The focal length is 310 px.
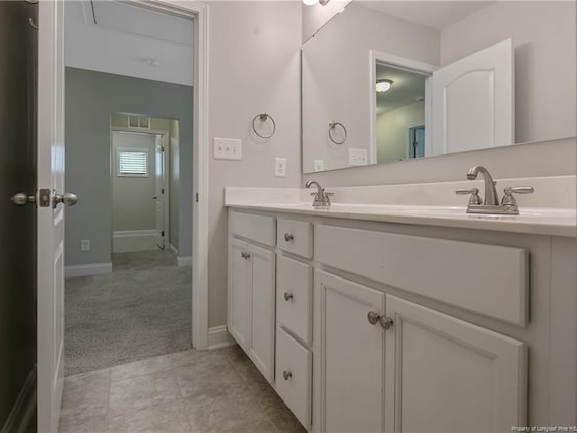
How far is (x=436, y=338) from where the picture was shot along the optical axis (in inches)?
24.6

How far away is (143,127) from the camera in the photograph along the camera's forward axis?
5.69 m

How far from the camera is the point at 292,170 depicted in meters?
2.07

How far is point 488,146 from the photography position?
110 centimetres

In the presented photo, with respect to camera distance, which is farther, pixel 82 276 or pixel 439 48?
pixel 82 276

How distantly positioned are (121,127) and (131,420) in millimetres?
5474

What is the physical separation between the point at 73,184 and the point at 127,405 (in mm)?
2970

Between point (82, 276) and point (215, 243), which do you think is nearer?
point (215, 243)

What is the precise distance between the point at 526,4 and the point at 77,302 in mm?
3300

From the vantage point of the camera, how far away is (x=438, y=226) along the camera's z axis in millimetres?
610

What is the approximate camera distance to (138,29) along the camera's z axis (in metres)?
2.80

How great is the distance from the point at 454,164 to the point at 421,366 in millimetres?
861

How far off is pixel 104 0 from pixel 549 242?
3.06 m

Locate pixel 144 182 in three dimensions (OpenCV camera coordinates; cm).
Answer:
(-309, -73, 686)

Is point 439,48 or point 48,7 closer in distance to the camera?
point 48,7

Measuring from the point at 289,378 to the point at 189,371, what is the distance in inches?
28.0

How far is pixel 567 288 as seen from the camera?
0.44 meters

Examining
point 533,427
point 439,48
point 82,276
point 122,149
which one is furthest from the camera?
point 122,149

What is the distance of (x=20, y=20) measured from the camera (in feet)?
4.18

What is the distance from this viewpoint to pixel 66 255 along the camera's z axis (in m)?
3.51

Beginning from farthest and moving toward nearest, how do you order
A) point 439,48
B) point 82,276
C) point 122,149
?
point 122,149 → point 82,276 → point 439,48

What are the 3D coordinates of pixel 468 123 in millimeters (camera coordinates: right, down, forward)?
(683, -351, 1175)

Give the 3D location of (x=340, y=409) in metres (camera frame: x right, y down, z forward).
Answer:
(0.15, 0.54, 0.89)
